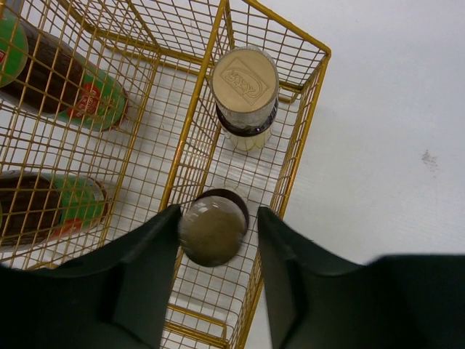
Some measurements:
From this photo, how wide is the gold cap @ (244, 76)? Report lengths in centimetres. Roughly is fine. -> To grasp the gold cap @ (244, 76), the gripper must open about 3cm.
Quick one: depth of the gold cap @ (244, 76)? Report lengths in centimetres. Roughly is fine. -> In camera coordinates, the gold cap @ (244, 76) has a depth of 12cm.
